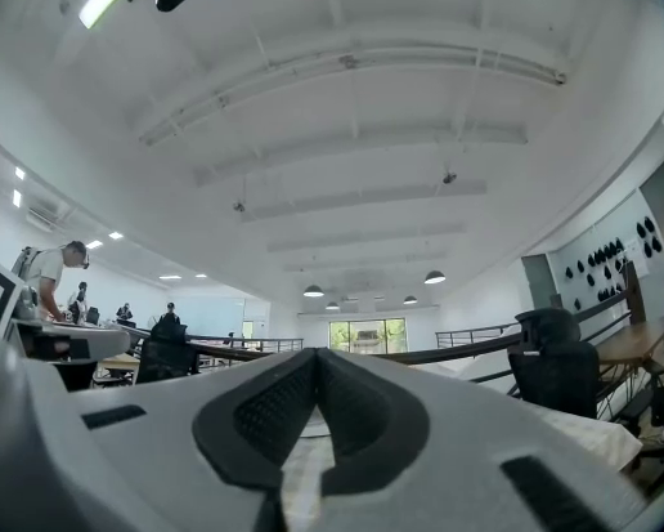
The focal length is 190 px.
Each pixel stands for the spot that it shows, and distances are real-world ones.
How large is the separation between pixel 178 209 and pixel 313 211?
8.871 feet

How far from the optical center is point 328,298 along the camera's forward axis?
308.86 inches

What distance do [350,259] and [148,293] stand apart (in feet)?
24.347

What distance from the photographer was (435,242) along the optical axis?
522.2cm

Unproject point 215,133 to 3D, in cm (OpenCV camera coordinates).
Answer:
(-160.7, -184.7, 207.0)

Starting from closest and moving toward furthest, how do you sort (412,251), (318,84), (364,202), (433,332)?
(318,84) → (364,202) → (412,251) → (433,332)

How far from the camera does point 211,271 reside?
3.710 metres

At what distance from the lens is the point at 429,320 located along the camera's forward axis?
7.366 metres

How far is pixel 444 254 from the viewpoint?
5846 millimetres

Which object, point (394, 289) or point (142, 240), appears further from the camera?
point (394, 289)

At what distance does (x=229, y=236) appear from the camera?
4.160 meters

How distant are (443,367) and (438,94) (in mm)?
7607

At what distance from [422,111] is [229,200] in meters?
3.761

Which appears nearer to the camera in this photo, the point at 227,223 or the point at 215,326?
the point at 227,223

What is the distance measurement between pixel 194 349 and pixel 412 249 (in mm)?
5626

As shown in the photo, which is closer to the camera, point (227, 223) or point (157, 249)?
point (157, 249)

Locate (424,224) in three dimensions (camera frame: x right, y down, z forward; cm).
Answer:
(237.0, -102.8, 469.2)

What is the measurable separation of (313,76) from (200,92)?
125.1 centimetres

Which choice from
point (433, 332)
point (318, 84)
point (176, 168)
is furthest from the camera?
point (433, 332)

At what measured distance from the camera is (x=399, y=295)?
7.611 meters

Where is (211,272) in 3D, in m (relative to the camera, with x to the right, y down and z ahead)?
(-2.583, 0.167, 3.723)

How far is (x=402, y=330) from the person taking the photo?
7319 mm

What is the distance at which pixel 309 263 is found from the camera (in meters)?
6.195
